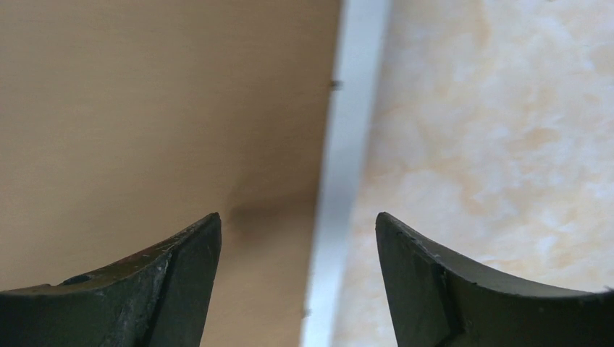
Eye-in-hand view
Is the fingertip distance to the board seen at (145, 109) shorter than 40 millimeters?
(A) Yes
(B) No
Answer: B
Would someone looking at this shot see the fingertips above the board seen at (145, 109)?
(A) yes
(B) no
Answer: B
